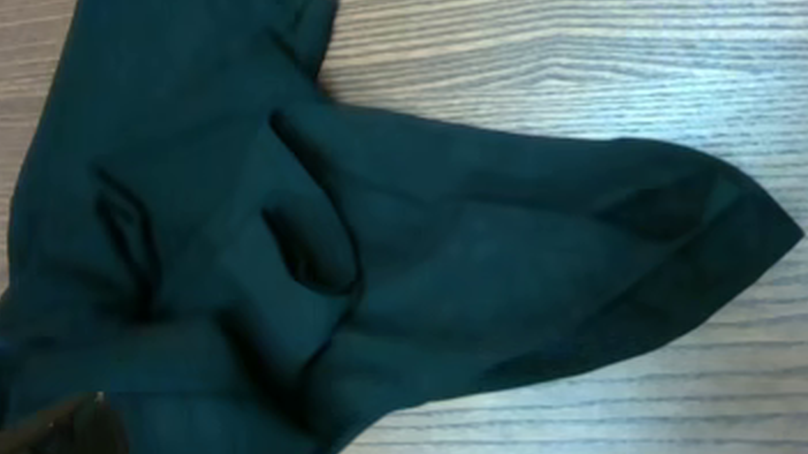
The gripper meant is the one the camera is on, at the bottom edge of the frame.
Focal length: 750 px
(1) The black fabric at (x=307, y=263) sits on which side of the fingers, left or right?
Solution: left
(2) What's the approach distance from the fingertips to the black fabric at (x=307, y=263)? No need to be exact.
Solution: roughly 22 centimetres
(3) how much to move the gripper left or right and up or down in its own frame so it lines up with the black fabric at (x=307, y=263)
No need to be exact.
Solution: 8 centimetres to the left, then 12 centimetres down
